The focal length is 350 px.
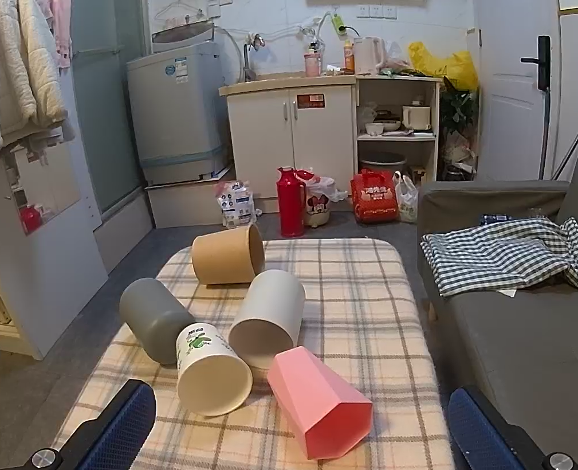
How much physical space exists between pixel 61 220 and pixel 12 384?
71.4cm

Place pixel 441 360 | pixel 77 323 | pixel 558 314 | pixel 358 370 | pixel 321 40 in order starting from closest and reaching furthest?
pixel 358 370 < pixel 558 314 < pixel 441 360 < pixel 77 323 < pixel 321 40

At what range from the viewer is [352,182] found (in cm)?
195.5

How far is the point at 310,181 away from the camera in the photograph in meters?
1.773

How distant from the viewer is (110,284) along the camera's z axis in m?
1.581

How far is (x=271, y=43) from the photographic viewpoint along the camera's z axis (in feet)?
6.819

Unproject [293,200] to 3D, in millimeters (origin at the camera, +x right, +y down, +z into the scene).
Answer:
(19, -171, 1763)

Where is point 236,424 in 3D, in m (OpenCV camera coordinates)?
(-0.051, 0.176, 0.295)

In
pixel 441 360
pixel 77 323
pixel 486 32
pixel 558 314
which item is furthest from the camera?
pixel 486 32

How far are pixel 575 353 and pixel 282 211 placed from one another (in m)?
1.472

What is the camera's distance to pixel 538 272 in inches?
28.75

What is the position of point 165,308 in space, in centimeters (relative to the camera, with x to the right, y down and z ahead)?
(-13.8, 7.8, 36.9)

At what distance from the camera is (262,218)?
2.092 meters

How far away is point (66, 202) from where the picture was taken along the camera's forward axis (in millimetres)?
1350

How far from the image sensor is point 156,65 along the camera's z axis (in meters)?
1.723

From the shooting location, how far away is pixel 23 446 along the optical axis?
28.31 inches

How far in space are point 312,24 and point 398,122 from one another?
857 millimetres

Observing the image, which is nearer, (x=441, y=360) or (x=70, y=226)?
(x=441, y=360)

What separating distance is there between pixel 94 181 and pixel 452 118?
6.620ft

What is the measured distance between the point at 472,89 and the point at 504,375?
184.8 cm

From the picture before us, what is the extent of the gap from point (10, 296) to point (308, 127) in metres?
1.661

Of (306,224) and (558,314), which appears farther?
(306,224)
